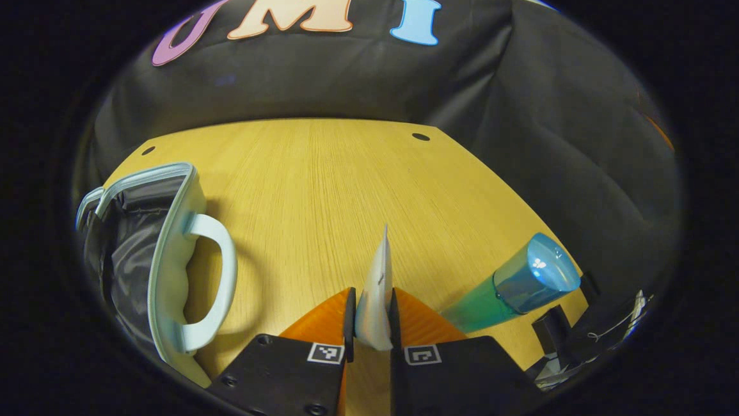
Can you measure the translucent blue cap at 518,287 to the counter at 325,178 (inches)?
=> 11.5 in
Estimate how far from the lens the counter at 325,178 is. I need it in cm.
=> 31.0 cm
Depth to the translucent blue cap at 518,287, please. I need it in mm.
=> 80 mm
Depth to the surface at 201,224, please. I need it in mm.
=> 143 mm
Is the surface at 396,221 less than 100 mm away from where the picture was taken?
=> no
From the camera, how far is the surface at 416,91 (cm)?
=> 54.7 cm
